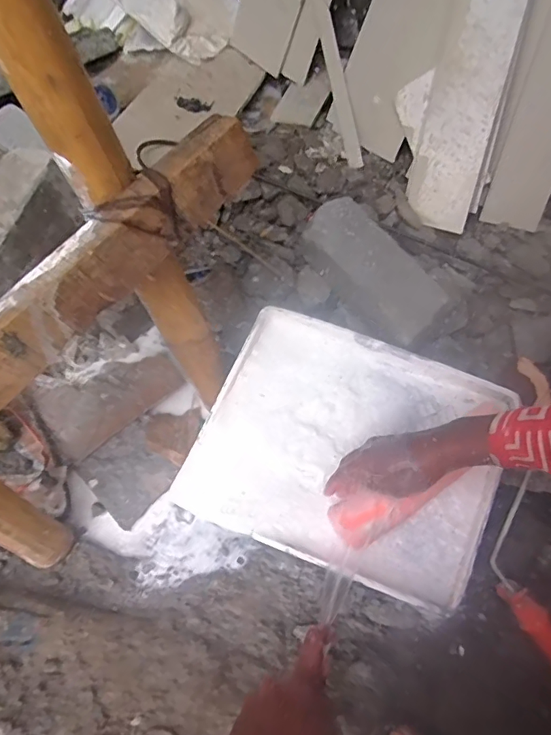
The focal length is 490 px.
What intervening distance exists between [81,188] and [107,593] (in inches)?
17.97

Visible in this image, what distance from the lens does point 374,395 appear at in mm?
636

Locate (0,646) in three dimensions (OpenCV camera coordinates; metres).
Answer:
(-0.303, 0.313, 0.552)

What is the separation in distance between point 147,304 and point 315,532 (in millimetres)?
325

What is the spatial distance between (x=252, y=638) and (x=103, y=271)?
1.414 ft

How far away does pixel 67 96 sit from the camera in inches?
16.02

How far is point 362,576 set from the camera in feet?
1.718

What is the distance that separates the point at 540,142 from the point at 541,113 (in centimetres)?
4.8

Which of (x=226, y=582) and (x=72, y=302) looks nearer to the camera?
(x=72, y=302)

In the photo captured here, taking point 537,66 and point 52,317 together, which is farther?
point 537,66

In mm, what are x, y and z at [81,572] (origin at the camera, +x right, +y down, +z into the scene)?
(-238, 258, 613)

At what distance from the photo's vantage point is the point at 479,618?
553 mm

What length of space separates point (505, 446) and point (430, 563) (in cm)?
19.8

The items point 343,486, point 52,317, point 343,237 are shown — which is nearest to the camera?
point 52,317

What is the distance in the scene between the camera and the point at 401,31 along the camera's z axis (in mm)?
803

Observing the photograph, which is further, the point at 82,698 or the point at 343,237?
the point at 343,237

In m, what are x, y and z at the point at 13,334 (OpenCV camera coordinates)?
(-0.210, -0.025, 0.421)

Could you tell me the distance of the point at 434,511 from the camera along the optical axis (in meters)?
0.559

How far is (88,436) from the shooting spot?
2.286 ft

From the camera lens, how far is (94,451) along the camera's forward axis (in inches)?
27.25

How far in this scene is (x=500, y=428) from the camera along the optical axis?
422 mm

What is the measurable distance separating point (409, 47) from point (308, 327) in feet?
1.645

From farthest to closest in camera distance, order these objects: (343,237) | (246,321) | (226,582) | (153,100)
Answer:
(153,100)
(246,321)
(343,237)
(226,582)
